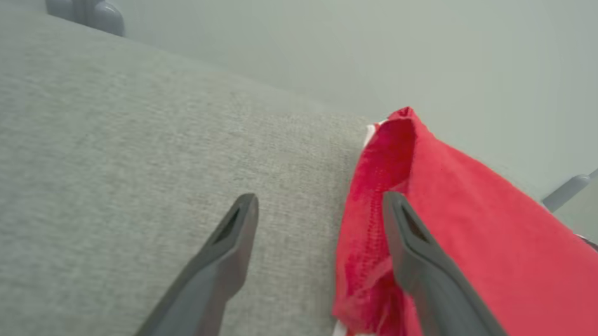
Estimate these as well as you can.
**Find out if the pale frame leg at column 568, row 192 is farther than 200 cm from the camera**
No.

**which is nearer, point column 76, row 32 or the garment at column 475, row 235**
The garment at column 475, row 235.

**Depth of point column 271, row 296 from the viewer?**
11.5 cm.

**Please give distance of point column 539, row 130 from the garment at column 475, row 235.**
58.7 cm.

